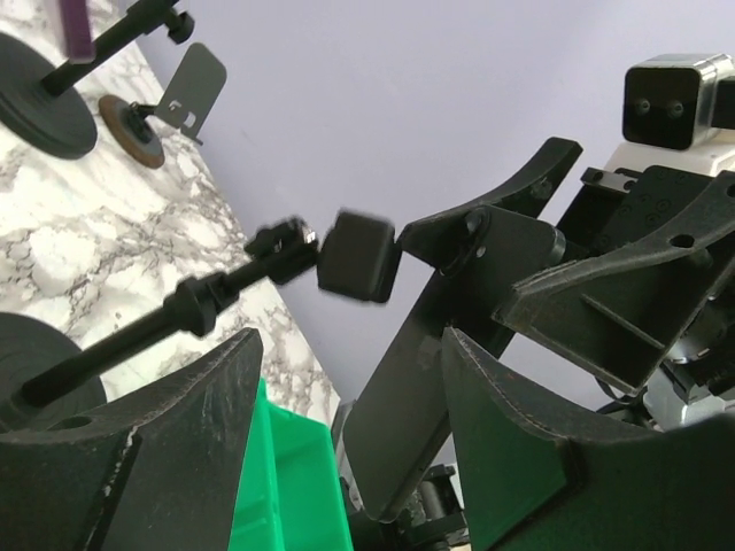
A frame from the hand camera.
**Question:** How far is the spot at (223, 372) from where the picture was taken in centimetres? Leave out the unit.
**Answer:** 11.0

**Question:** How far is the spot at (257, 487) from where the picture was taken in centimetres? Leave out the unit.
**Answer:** 30.6

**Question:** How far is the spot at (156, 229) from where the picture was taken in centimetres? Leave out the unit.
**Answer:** 48.5

